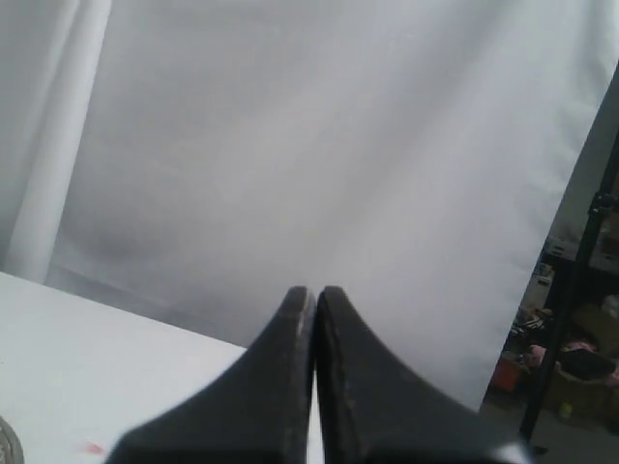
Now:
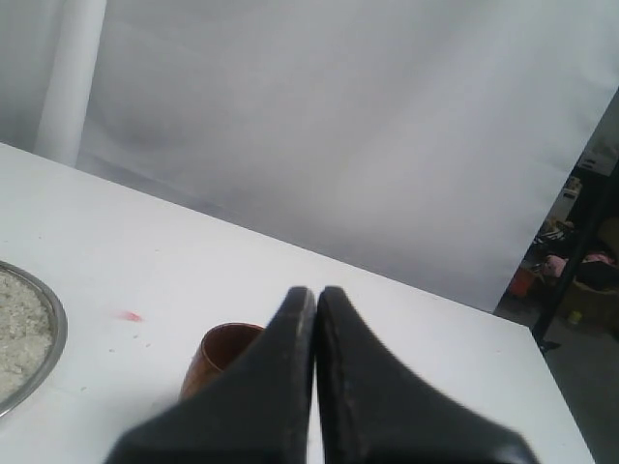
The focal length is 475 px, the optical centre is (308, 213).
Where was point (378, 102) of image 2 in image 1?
[346, 207]
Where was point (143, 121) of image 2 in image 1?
[116, 232]
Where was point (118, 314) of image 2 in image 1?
[77, 447]
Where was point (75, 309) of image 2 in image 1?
[32, 443]
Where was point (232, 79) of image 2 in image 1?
[205, 190]
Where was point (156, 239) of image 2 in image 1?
[123, 357]
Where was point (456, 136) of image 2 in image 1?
[423, 237]
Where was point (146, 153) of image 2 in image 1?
[118, 263]
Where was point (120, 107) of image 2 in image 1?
[94, 220]
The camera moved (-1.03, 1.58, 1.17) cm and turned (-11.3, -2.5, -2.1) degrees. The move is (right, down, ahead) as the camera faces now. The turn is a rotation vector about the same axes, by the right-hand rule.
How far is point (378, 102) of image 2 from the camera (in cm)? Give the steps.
Same point in image 1: (346, 207)
Lens distortion: small
Corrected for the turn = (346, 207) rotated by (11.3, 2.5, 2.1) degrees = (370, 113)
Disparity in y = 113 − 102 = 11 px
Pixels from centre = 113 − 213 = -100 px
Depth = (focal length × move down − pixels from centre × move ahead) / disparity = (475 × 1.58 − (-100) × 1.17) / 11 = (750.5 − (-117)) / 11 = 867.5 / 11 = 78.9 cm
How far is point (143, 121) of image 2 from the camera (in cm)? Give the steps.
Same point in image 1: (116, 232)
Lens distortion: small
Corrected for the turn = (116, 232) rotated by (11.3, 2.5, 2.1) degrees = (139, 131)
Disparity in y = 131 − 121 = 10 px
Pixels from centre = 131 − 213 = -82 px
Depth = (focal length × move down − pixels from centre × move ahead) / disparity = (475 × 1.58 − (-82) × 1.17) / 10 = (750.5 − (-95.94)) / 10 = 846.44 / 10 = 84.6 cm
